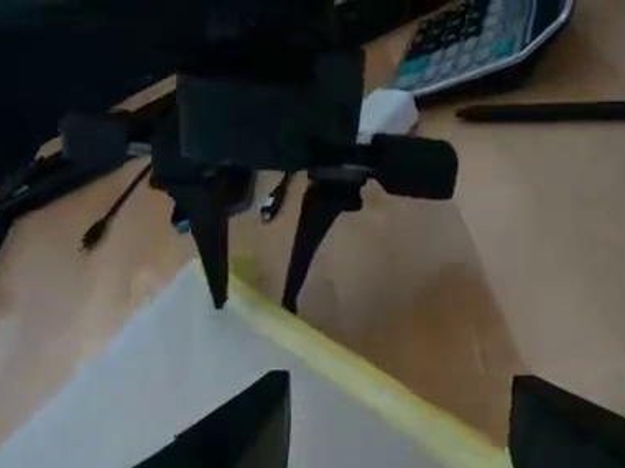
Operator: My fingers vs the calculator at x=477, y=41: how far apart, left to right in cm?
Robot: 9.4 cm to the right, more or less.
Operator: State the up/down offset of the calculator at x=477, y=41 from the gripper's pointing line in the tool frame. In cm, please.
Robot: Approximately 10.3 cm up.
Operator: I want to know how far the calculator at x=477, y=41 is from the camera. In cm, please.
Robot: It's 39.9 cm away.
